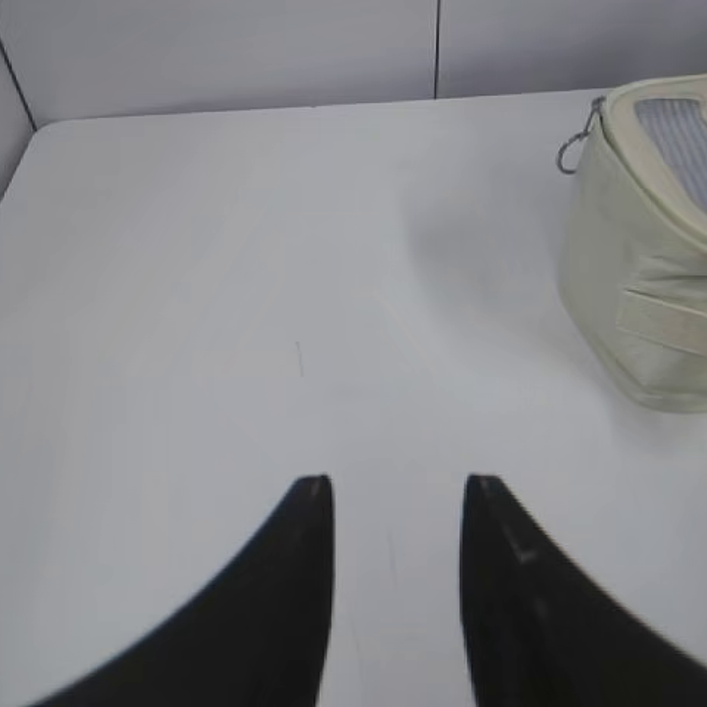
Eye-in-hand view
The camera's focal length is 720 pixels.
Would the bag seen at (706, 273) remain out ahead of the end effector after it moves 10 cm forward? (Y/N) -> Y
Operator check: the bag seen at (706, 273) left or right of TCP? Tell me briefly. -> Going by the photo, right.
